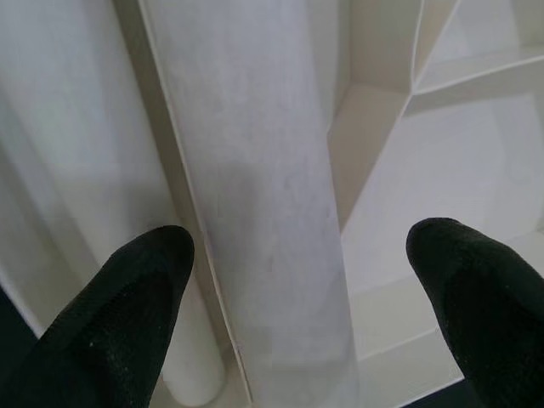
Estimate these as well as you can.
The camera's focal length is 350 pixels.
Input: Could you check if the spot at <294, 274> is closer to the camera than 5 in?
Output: yes
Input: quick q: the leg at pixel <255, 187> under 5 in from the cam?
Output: yes
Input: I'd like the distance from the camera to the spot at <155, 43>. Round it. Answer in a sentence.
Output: The spot at <155, 43> appears at a camera distance of 3 in.
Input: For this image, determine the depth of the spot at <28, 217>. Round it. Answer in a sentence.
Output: From the viewpoint of this photo, the spot at <28, 217> is 5 in away.
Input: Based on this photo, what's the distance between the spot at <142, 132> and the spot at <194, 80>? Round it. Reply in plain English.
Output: Straight-line distance, the spot at <142, 132> to the spot at <194, 80>: 1 in.
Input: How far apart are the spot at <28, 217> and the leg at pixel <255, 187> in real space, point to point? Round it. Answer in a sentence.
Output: The real-world distance between the spot at <28, 217> and the leg at pixel <255, 187> is approximately 3 in.
